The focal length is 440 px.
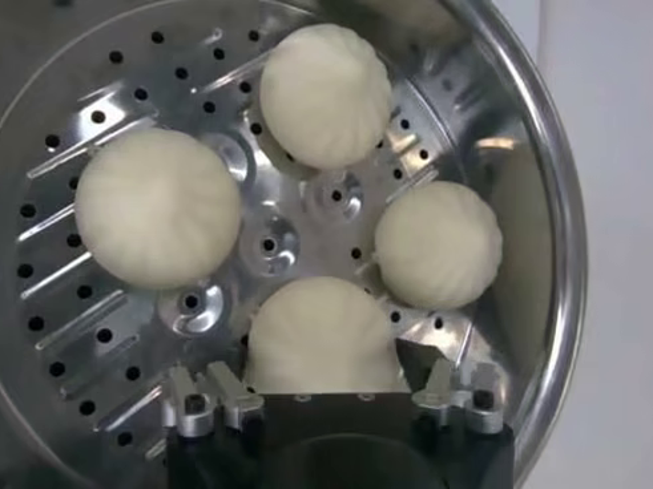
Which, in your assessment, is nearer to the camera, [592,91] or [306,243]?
[306,243]

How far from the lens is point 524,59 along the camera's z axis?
0.773 feet

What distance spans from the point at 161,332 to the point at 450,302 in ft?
0.506

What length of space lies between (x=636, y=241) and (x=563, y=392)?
0.271 metres

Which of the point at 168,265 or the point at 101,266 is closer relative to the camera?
the point at 168,265

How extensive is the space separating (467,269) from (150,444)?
18.3cm

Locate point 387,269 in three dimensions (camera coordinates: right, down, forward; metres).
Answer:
(0.034, 0.014, 0.247)

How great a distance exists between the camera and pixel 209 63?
0.788 ft

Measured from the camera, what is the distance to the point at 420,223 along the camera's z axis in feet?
0.779

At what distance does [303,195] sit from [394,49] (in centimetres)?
10.5

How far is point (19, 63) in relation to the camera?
0.189m

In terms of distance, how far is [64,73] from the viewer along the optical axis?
20.7cm

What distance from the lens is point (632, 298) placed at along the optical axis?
0.400 metres

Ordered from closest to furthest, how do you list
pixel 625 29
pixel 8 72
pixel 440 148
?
pixel 8 72 < pixel 440 148 < pixel 625 29

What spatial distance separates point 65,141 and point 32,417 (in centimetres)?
12.9

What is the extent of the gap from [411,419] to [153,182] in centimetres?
13.6

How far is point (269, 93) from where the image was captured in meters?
0.225

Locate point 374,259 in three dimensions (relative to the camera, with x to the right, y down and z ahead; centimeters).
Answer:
(2.8, 0.9, 25.9)

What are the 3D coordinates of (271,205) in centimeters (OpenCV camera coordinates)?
(-3.1, -2.2, 24.3)

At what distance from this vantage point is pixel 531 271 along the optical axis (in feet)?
0.790

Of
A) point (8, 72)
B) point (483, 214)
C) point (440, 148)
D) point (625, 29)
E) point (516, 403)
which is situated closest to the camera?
point (8, 72)

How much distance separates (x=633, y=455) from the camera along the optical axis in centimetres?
37.4

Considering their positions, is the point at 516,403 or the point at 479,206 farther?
the point at 479,206
